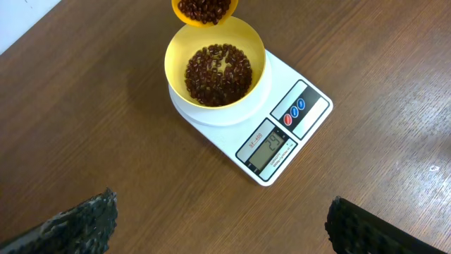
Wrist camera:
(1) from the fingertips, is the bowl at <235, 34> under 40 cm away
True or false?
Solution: True
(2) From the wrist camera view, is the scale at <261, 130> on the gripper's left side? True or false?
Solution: False
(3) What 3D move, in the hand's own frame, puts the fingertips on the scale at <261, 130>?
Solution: Right by 4.8 cm, down by 6.8 cm and forward by 20.5 cm
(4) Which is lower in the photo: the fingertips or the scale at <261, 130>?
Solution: The fingertips
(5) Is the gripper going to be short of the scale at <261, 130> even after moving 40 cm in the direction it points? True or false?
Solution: False
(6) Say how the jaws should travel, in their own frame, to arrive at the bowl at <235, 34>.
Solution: Right by 1.3 cm, up by 5.1 cm and forward by 24.8 cm
